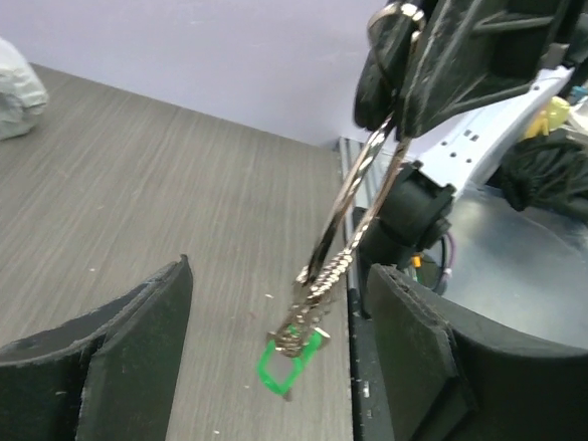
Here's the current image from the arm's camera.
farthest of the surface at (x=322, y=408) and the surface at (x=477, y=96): The surface at (x=322, y=408)
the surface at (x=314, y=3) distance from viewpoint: 59.9 centimetres
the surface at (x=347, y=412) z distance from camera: 38.5 centimetres
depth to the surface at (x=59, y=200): 46.5 centimetres
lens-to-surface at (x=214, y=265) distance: 46.5 centimetres
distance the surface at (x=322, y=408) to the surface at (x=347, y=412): 2.6 centimetres
